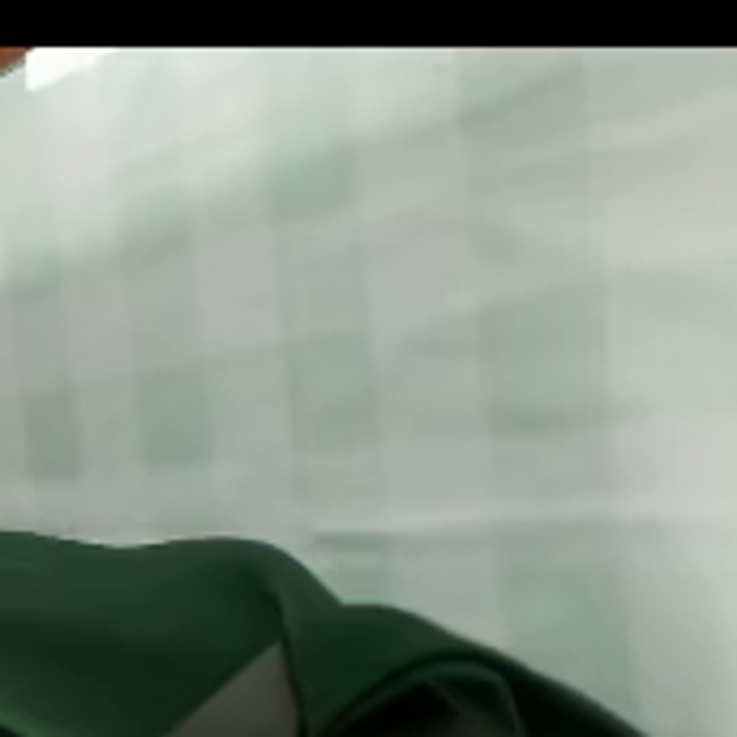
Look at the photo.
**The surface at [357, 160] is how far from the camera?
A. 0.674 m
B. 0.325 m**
B

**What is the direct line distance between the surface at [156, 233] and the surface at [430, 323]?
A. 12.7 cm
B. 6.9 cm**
A

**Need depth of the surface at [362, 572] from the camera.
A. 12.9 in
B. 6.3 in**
A

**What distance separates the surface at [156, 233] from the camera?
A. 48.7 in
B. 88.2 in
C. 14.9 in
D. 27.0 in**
C

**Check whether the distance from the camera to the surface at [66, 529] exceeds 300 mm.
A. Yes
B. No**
A

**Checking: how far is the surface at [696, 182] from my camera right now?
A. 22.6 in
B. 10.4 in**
B

